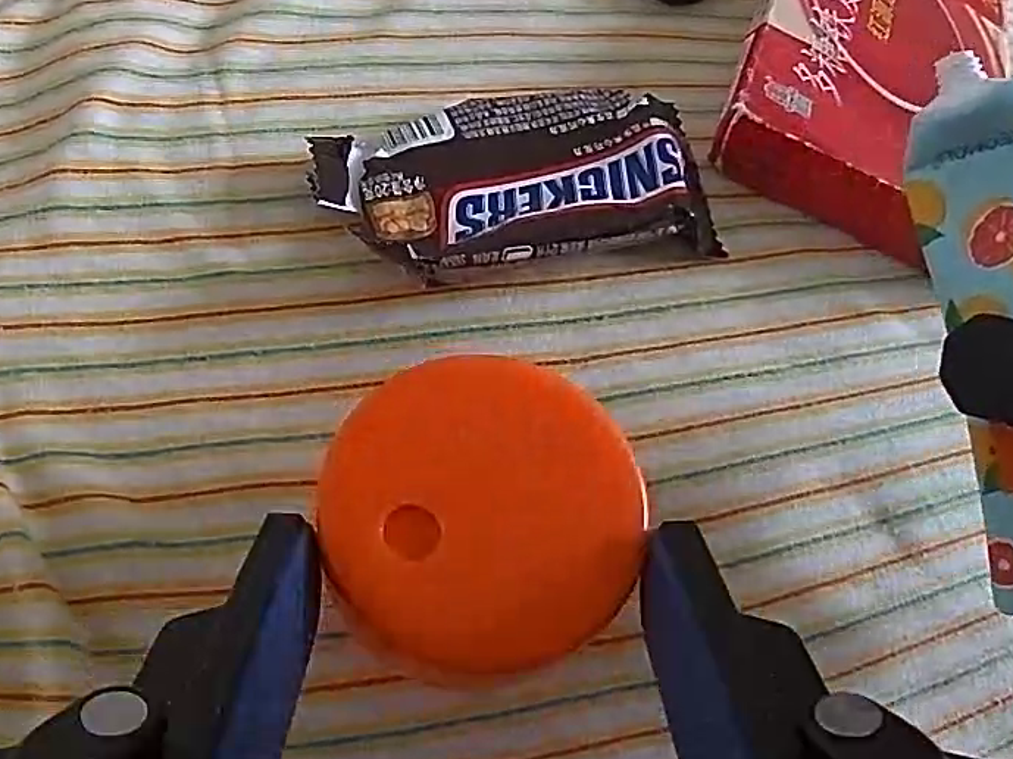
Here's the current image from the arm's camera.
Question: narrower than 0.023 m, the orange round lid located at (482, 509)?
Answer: No

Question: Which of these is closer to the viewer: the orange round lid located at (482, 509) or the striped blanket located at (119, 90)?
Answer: The orange round lid is closer to the camera.

